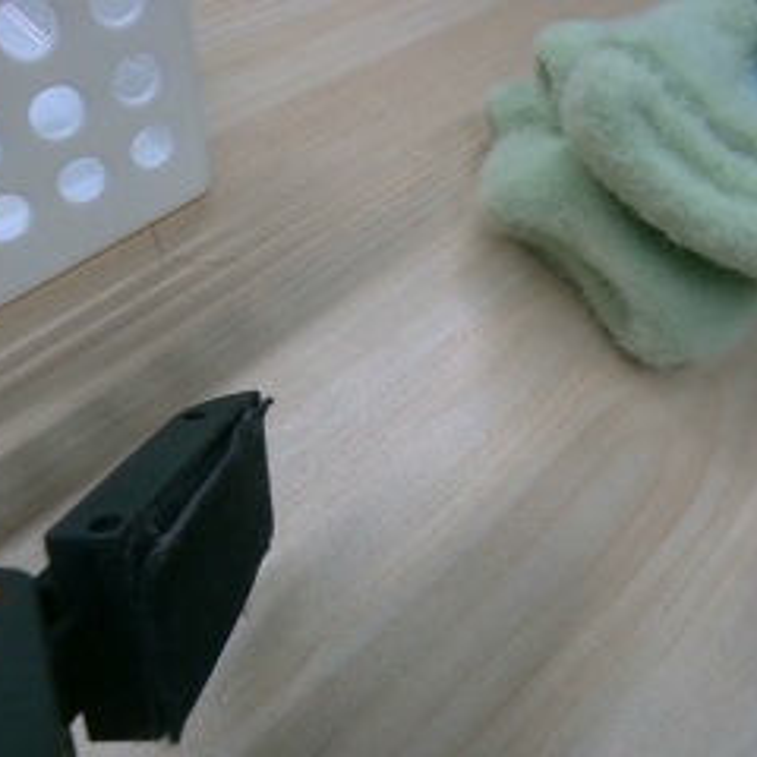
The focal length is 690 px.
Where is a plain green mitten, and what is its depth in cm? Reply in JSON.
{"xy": [676, 307], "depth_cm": 13.8}
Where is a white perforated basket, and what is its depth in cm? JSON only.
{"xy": [4, 124], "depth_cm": 10.7}
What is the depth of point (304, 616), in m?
0.115
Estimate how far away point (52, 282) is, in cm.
13.9
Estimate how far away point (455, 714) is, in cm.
11.2
